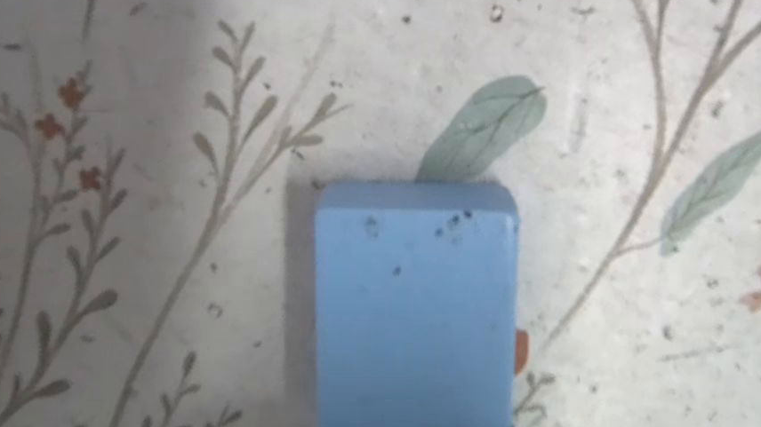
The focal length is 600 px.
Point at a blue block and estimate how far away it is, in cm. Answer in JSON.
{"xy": [413, 245], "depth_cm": 8.3}
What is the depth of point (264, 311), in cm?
10.1
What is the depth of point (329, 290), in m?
0.083
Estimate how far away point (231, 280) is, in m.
0.100
